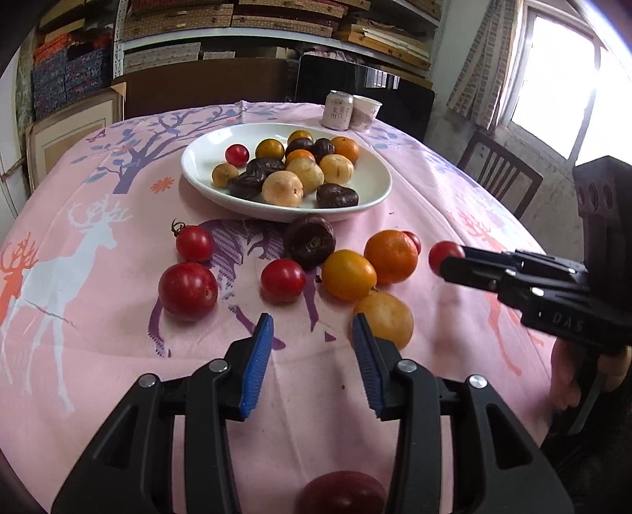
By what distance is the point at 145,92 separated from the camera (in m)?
0.727

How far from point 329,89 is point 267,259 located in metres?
1.227

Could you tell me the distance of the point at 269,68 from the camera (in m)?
0.922

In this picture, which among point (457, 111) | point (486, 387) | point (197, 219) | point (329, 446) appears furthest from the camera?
point (457, 111)

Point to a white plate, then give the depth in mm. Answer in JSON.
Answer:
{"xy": [205, 157], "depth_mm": 271}

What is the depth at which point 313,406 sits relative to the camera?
12.4 centimetres

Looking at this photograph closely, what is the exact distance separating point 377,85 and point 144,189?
1.384 meters

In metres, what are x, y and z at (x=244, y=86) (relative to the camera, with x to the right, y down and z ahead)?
(-0.335, -0.856, 0.939)

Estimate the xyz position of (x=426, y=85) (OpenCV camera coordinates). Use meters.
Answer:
(0.781, -1.204, 1.218)

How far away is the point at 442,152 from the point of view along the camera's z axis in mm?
1438

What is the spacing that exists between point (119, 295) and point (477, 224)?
0.454 meters

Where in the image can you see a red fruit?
(341, 492)

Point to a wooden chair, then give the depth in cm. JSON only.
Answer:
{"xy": [499, 174], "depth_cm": 72.1}

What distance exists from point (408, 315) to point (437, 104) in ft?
5.990

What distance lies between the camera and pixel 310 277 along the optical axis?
0.632 feet

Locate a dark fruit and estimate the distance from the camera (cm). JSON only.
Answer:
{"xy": [309, 240], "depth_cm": 18.4}

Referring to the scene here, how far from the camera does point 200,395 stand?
6.1 cm

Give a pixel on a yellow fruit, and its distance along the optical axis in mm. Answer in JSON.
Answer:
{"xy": [385, 318], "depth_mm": 143}

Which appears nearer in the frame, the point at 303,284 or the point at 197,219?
the point at 303,284

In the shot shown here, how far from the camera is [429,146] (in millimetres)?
1511

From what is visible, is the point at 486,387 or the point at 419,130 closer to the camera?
the point at 486,387

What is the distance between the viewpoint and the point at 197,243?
169 millimetres
